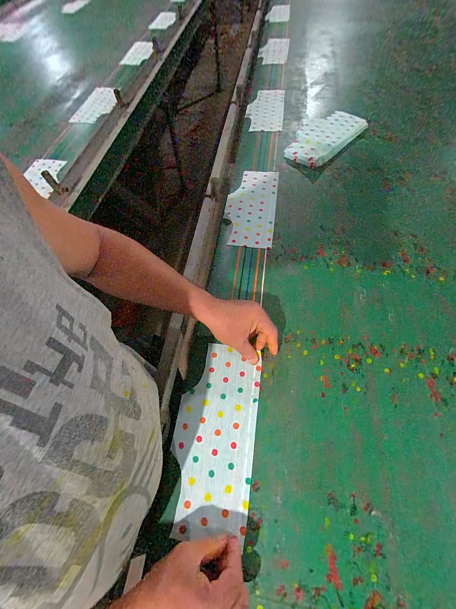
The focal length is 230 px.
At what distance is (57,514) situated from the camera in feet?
0.643

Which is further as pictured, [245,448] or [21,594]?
[245,448]

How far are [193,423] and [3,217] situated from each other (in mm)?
363

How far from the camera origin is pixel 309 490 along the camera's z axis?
352 millimetres

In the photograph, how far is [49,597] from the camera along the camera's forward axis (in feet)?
0.651

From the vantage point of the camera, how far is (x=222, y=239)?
0.580 m

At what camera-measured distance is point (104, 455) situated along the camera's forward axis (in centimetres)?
23.4

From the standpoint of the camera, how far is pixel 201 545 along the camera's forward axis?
0.298 metres

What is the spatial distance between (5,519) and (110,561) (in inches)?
5.73

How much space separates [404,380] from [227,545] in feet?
1.235

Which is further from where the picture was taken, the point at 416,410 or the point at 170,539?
the point at 416,410

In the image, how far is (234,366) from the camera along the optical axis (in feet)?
1.428

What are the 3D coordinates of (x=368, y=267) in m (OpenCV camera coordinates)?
(0.316, -0.084, 0.527)

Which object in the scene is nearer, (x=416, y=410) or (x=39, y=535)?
(x=39, y=535)

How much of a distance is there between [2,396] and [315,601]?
430 millimetres

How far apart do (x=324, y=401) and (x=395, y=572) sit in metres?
0.213

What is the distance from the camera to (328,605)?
0.295 meters

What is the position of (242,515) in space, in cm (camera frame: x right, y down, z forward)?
(2.0, 30.4, 33.9)

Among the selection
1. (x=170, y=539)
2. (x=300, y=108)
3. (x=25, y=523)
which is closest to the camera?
(x=25, y=523)

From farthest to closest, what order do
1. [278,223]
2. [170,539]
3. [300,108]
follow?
1. [300,108]
2. [278,223]
3. [170,539]

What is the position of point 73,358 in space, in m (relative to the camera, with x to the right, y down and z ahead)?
(-0.143, 0.050, 0.217)

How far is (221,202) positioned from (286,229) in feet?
0.654

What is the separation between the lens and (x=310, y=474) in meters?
0.361
